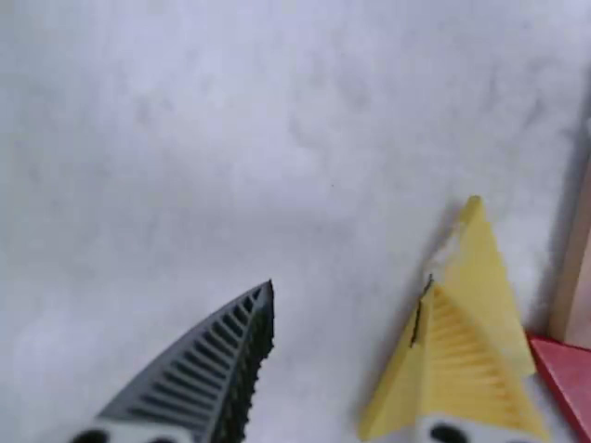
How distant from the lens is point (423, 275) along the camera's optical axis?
0.495 ft

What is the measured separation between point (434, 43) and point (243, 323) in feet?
0.379

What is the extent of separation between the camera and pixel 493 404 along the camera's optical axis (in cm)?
8.5

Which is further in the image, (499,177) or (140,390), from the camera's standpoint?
(499,177)

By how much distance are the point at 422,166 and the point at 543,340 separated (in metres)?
0.075

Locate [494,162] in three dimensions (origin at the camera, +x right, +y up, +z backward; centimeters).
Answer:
(7.2, 2.1, -15.2)

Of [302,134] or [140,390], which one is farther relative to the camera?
[302,134]

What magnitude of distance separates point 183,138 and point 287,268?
0.189 feet

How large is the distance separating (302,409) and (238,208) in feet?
0.248

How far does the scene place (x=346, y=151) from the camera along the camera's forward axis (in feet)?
0.484

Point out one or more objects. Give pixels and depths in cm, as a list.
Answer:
- big yellow triangle [483,267]: 14.3 cm

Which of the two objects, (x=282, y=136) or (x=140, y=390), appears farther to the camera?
(x=282, y=136)

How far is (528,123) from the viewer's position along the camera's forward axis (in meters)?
0.152

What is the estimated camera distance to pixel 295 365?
0.492 feet

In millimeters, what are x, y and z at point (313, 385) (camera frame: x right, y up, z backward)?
(7, -59, -151)

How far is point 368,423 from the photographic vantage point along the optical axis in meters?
0.146

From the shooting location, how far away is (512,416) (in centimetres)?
8.2

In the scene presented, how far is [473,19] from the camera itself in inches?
5.86
